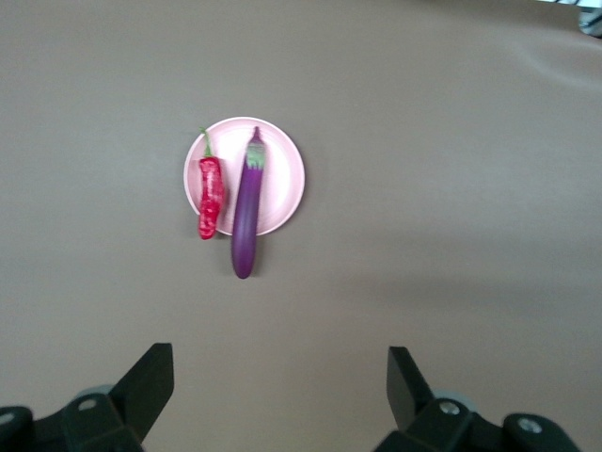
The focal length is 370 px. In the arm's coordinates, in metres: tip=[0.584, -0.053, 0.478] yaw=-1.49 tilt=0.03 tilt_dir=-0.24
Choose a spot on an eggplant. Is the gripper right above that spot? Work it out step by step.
Eggplant: at (249, 188)
Going straight down, the gripper lands at: (295, 250)
Gap right in the image ≈ -0.071 m
Gap up in the image ≈ 0.106 m
Image right, in the arm's axes = (cos(yaw), sin(yaw)) = (cos(-1.49), sin(-1.49)) = (0.081, -0.997)
Image up, in the arm's axes = (-sin(yaw), cos(yaw)) = (0.997, 0.081)
Move = gap right * image right + gap up * image up = -0.071 * (0.081, -0.997) + 0.106 * (0.997, 0.081) = (0.100, 0.079) m
Target = tip + move = (0.584, -0.053) + (0.100, 0.079) = (0.684, 0.026) m
Length of the move = sqrt(0.100^2 + 0.079^2) = 0.127 m
Lined up (within 0.02 m)? 0.127 >= 0.02, so no
